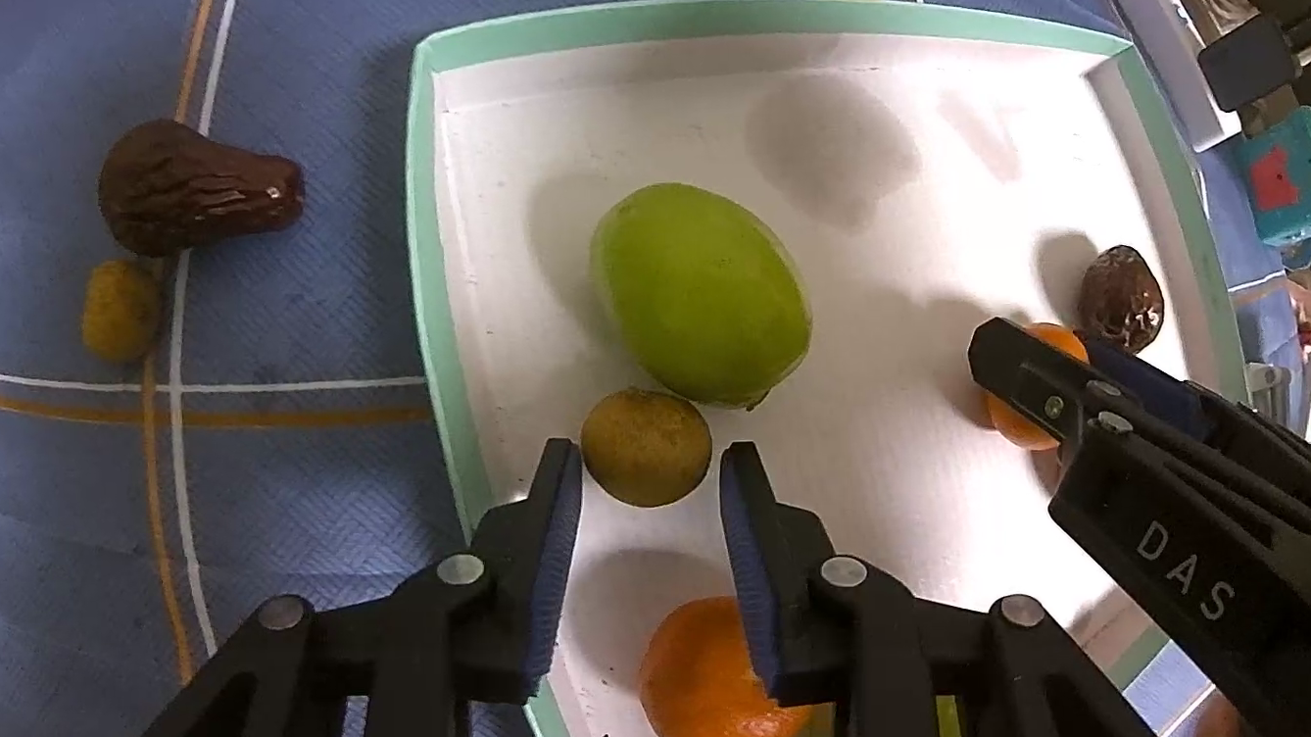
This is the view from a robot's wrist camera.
> how wide the small brown-green fruit is? Reply in plain English.
It measures about 2.6 centimetres.
> Tell me the distance from the viewpoint to the dark avocado. Reply in plain English.
Approximately 10.3 centimetres.
> From where this photo was taken, how far away is the small brown-green fruit? Reply in plain English.
It's about 11.2 centimetres away.
> Guess how far the green mango is from the lens. Reply in plain English.
Roughly 10.8 centimetres from the viewpoint.
